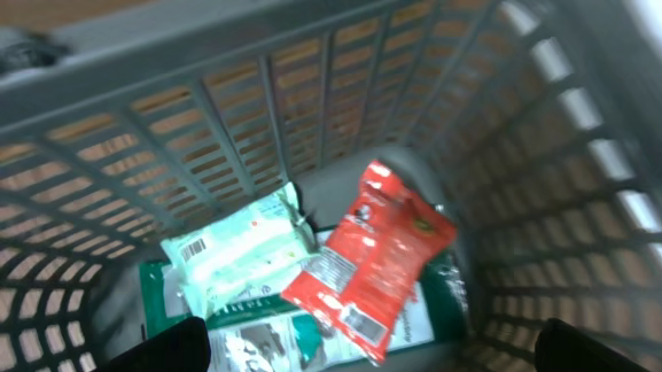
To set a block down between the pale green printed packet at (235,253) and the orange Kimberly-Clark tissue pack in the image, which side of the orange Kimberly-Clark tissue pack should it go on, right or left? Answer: left
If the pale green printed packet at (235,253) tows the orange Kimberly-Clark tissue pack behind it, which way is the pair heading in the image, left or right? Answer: left
